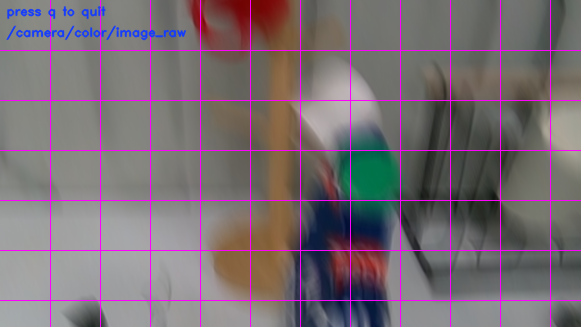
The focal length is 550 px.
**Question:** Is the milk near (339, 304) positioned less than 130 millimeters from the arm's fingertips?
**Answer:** No

